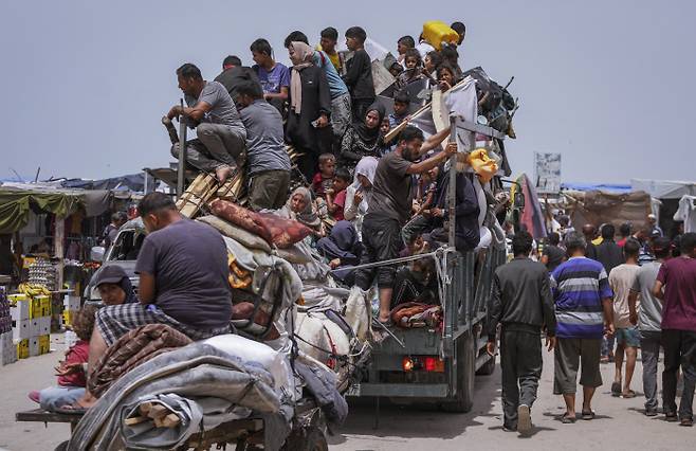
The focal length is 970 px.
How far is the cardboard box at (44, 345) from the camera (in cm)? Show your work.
Endpoints: (44, 334), (45, 353)
True size ~ 34.3 cm
Apparent size = sqrt((45 - 44)**2 + (353 - 334)**2) = 19 px
Distance from the camera = focal length * true size / apparent size = 970 * 34.3 / 19 = 1751.1 cm
